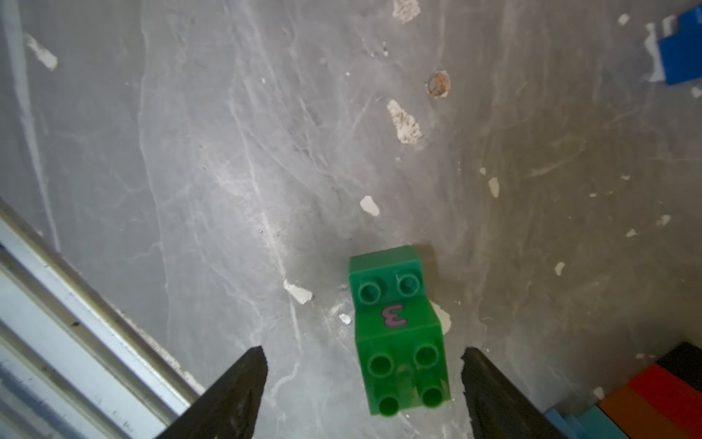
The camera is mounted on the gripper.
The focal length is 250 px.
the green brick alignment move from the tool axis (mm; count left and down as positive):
-14, -14
